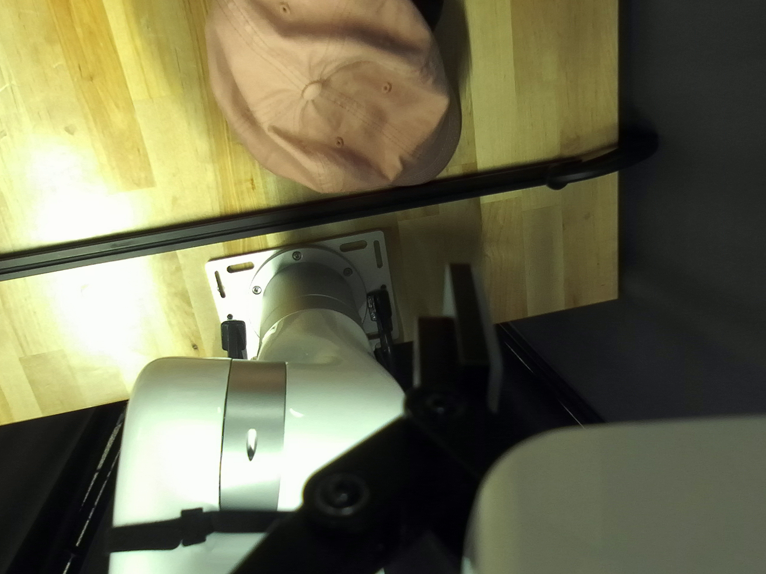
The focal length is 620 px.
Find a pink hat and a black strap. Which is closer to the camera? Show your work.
Pink hat: pixel (326, 70), depth: about 44.2 cm
Black strap: pixel (150, 536), depth: about 33.8 cm
Depths: 33.8 < 44.2
Closer to the camera: black strap
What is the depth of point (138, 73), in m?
0.57
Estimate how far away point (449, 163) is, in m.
0.65
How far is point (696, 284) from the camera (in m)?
0.61
